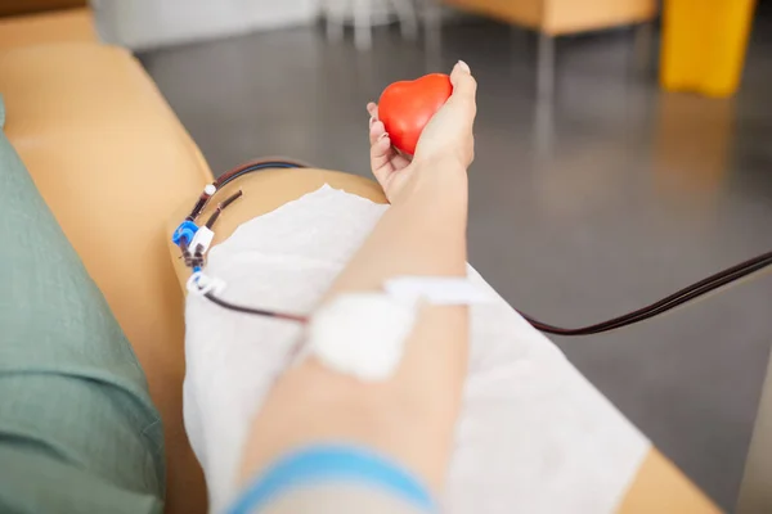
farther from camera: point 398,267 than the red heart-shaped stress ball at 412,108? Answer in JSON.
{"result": false}
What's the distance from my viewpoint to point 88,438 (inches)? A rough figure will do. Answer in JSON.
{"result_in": 27}
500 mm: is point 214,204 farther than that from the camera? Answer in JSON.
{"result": true}
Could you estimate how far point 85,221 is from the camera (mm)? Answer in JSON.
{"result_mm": 923}
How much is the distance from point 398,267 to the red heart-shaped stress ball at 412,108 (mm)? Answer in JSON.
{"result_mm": 215}
